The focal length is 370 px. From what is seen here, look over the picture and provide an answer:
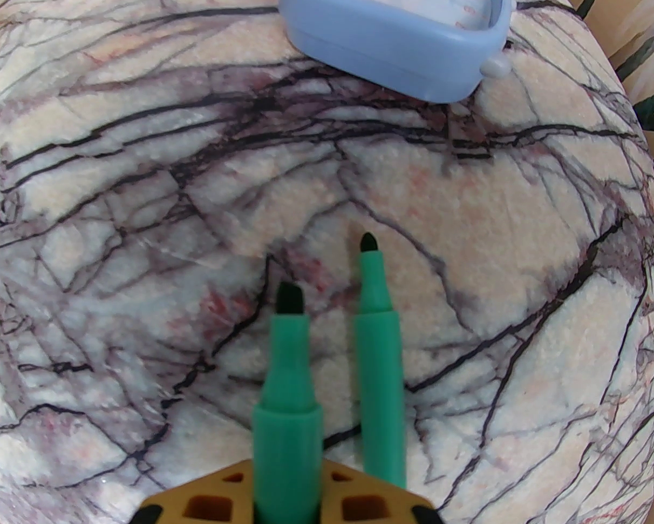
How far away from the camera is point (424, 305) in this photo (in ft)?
0.41

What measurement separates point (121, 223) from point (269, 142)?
2.40 inches

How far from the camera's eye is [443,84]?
0.12 meters

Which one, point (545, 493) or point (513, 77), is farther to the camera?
point (513, 77)

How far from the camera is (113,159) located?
4.54 inches

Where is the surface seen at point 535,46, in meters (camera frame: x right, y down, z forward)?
(0.138, -0.135, 0.165)

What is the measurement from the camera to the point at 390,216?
0.423ft

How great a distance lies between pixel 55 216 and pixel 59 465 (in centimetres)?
10.0

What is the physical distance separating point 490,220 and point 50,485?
0.701ft

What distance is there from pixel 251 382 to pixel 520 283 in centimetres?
11.3

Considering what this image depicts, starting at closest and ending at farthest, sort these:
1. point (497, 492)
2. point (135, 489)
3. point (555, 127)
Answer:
point (135, 489), point (497, 492), point (555, 127)

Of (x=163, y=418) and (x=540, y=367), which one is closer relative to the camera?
(x=163, y=418)

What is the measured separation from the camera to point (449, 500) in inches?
4.63

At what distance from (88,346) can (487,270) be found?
0.498 feet

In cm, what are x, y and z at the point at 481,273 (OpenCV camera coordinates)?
(6.0, 0.4, 13.2)

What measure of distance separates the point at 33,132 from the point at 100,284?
8.2 cm

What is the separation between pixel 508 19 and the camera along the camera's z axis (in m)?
0.10

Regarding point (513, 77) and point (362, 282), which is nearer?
point (362, 282)

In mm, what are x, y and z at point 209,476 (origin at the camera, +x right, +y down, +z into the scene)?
(-26, 50, 70)

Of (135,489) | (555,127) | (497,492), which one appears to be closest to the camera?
(135,489)

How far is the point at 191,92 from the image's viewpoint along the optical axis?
0.407ft

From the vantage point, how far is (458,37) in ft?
0.30

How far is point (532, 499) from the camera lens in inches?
4.87
